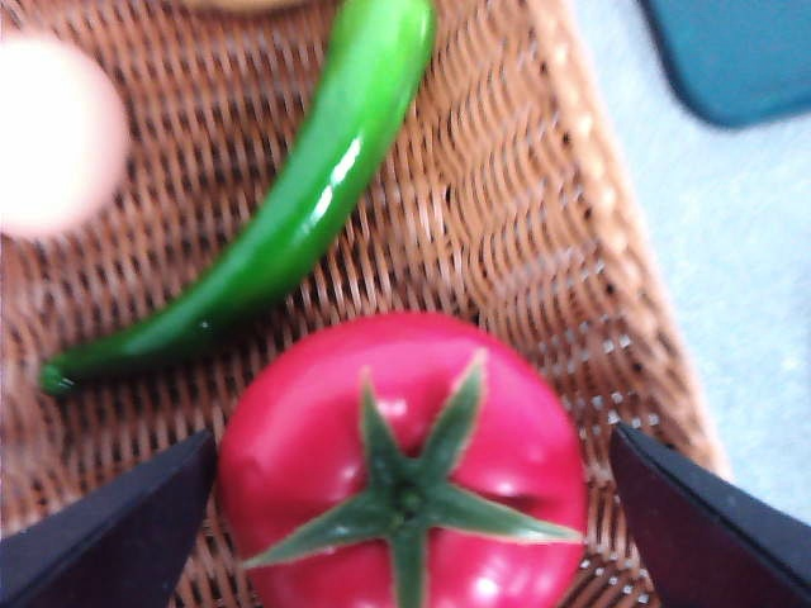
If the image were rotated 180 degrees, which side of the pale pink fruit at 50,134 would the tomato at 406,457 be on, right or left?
left
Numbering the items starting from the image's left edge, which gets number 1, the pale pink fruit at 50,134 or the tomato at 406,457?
the pale pink fruit
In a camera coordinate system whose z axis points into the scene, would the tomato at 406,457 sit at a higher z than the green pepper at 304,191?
no
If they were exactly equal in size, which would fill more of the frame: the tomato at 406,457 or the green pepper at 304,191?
the tomato
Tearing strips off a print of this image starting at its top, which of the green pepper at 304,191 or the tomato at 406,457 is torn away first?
the green pepper
